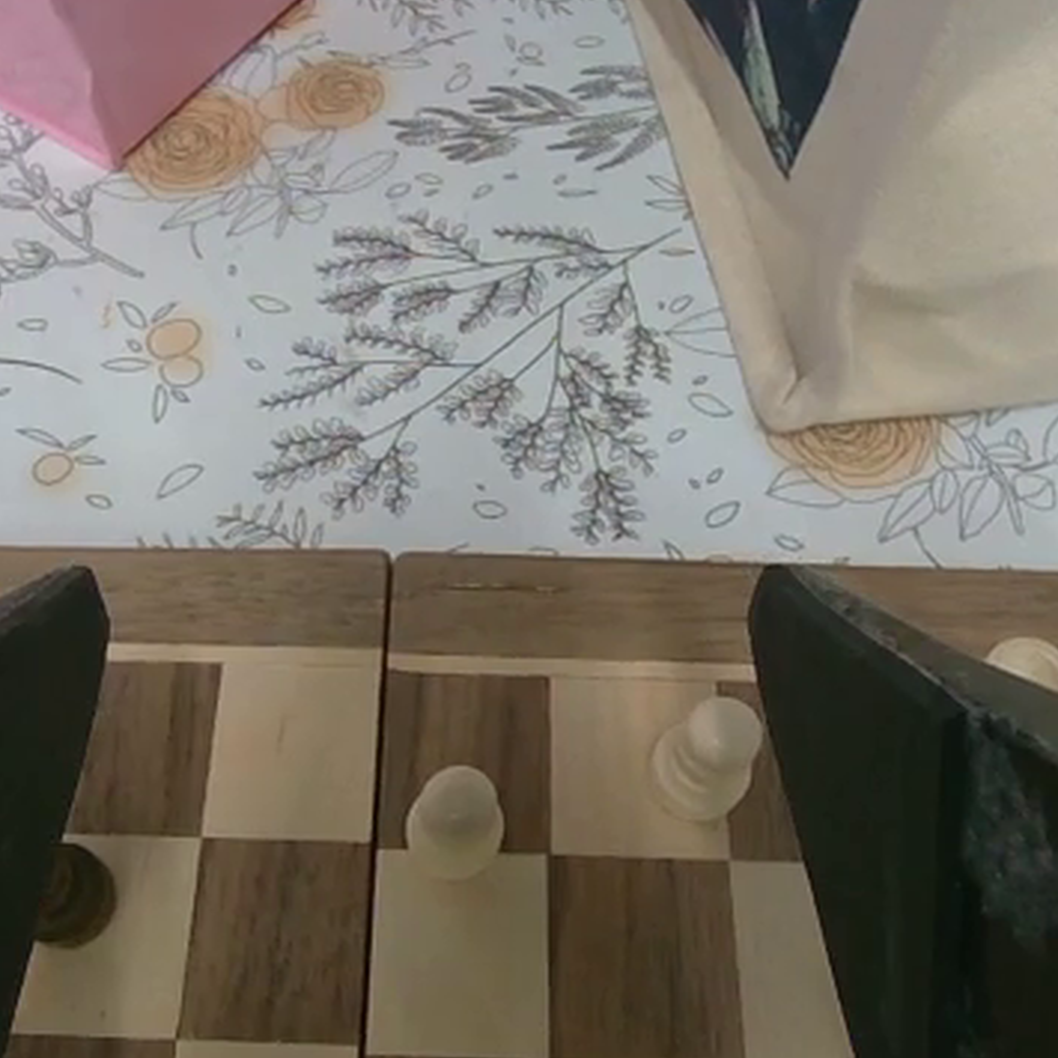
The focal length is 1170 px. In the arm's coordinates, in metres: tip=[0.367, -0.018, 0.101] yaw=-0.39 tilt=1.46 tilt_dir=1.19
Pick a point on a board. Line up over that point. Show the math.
Board: at (284, 990)
Spot straight below the gripper: (442, 761)
Gap right in the image ≈ -0.025 m
Gap up in the image ≈ -0.036 m
Image right, in the arm's axes = (cos(yaw), sin(yaw)) = (cos(-0.39), sin(-0.39)) = (0.925, -0.380)
Image up, in the arm's axes = (-sin(yaw), cos(yaw)) = (0.380, 0.925)
Move = gap right × image right + gap up × image up = -0.025 × (0.925, -0.380) + (-0.036) × (0.380, 0.925) = (-0.037, -0.024) m
Goal = tip + move = (0.367, -0.018) + (-0.037, -0.024) = (0.330, -0.042) m
Distance to move = √((-0.037)² + (-0.024)²) = 0.044 m
Lined up before the move (within 0.02 m)? 0.044 ≥ 0.02, so no
